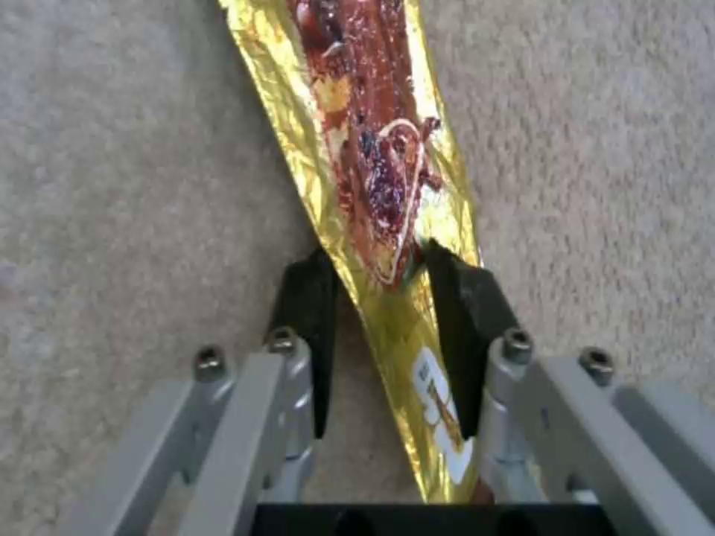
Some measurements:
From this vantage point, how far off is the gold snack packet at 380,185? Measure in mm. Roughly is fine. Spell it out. One hundred twenty-six millimetres.
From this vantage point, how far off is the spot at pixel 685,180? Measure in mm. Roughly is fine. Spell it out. One hundred sixty millimetres.
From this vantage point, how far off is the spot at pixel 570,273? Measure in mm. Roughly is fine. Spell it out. One hundred fifty-five millimetres.
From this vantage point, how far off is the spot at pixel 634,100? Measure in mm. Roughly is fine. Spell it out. One hundred fifty-seven millimetres.
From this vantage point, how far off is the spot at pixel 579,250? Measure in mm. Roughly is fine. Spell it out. One hundred fifty-five millimetres.
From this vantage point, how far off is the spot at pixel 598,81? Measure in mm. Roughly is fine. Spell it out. One hundred fifty-six millimetres.
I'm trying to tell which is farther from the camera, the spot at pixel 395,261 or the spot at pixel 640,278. The spot at pixel 640,278.
